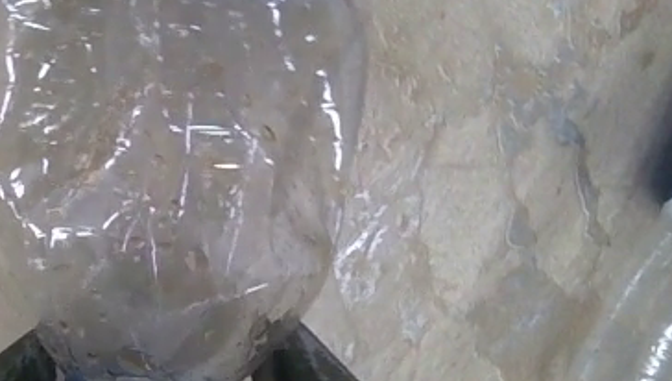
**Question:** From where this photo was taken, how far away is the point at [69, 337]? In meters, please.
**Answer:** Roughly 0.111 meters.

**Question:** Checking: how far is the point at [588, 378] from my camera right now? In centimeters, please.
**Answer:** Roughly 19.9 centimeters.

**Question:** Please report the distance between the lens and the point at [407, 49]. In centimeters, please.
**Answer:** Roughly 17.2 centimeters.

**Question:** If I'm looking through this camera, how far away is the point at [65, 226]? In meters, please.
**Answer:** Roughly 0.109 meters.

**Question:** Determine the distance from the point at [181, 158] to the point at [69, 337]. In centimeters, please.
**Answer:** Roughly 3.1 centimeters.

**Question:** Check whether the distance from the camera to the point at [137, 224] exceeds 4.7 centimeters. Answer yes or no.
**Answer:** Yes.

